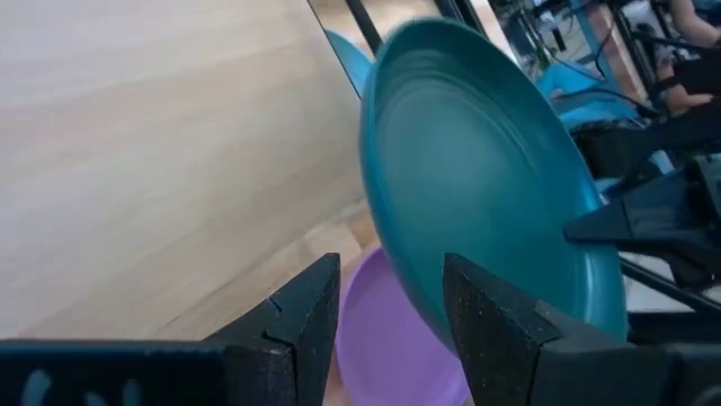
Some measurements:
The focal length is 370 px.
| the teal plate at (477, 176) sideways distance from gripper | 0.06 meters right |
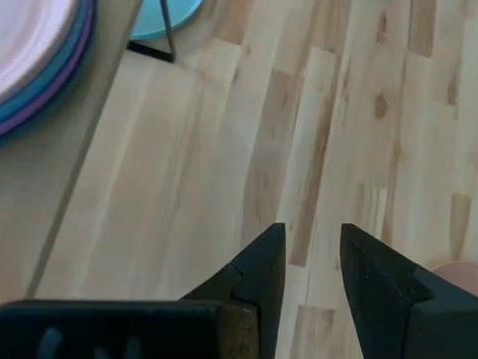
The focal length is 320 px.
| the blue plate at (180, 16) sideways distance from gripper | 0.14 meters left |
